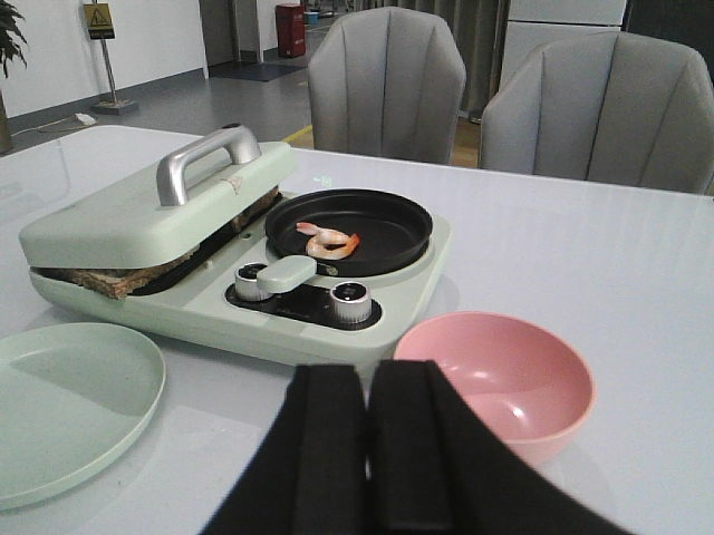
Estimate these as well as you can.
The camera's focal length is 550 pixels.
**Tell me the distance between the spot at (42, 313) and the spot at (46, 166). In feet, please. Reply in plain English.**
roughly 1.5 feet

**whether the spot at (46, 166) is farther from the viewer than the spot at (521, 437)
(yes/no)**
Yes

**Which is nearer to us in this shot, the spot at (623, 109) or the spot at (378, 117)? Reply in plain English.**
The spot at (623, 109) sits closer.

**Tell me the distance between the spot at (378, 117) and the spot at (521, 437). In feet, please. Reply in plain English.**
That's roughly 5.1 feet.

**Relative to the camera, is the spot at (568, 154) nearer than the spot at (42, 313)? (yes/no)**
No

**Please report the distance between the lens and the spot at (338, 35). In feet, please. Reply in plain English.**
5.6 feet or so.

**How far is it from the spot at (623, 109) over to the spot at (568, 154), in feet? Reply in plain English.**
Close to 0.5 feet.

